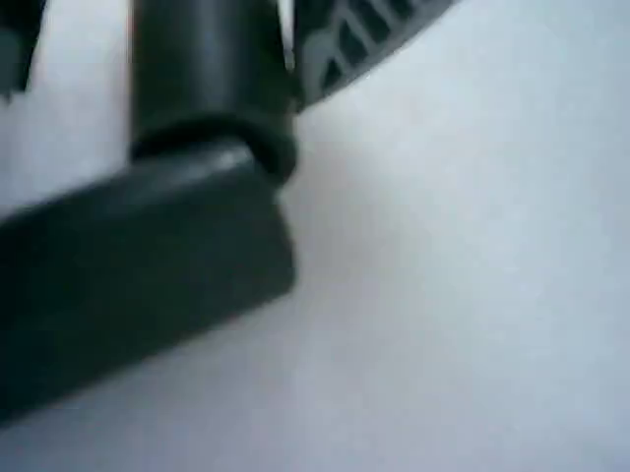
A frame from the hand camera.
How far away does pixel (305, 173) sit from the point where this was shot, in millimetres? approximately 130mm
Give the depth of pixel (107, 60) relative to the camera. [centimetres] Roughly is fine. approximately 12cm
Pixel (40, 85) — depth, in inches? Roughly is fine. approximately 5in
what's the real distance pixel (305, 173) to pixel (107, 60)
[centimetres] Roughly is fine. approximately 6cm
